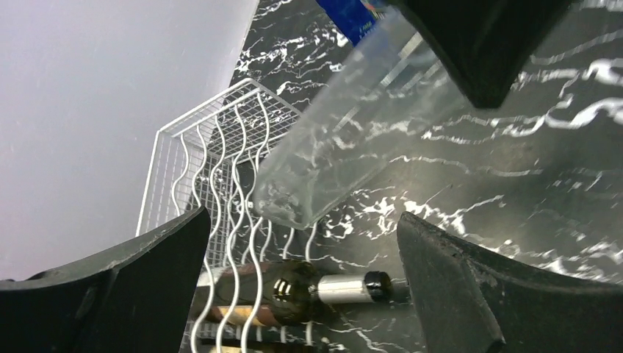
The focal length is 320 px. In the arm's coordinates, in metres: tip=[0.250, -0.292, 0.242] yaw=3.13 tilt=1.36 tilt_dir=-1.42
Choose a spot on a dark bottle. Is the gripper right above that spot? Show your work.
Dark bottle: pixel (294, 290)
Going straight down, the gripper lands at: (437, 273)
Offset right in the image ≈ -0.135 m
Offset up in the image ≈ -0.013 m
Image right, in the arm's axes = (cos(yaw), sin(yaw)) = (cos(3.13), sin(3.13)) = (-1.000, 0.012)
Image up, in the arm's axes = (-sin(yaw), cos(yaw)) = (-0.012, -1.000)
Move = offset right × image right + offset up × image up = -0.135 × (-1.000, 0.012) + (-0.013) × (-0.012, -1.000) = (0.135, 0.011) m
Goal = tip + move = (0.250, -0.292) + (0.135, 0.011) = (0.385, -0.281) m
Length of the move = √(0.135² + 0.011²) = 0.135 m
Lined up (within 0.02 m)? 0.135 ≥ 0.02, so no
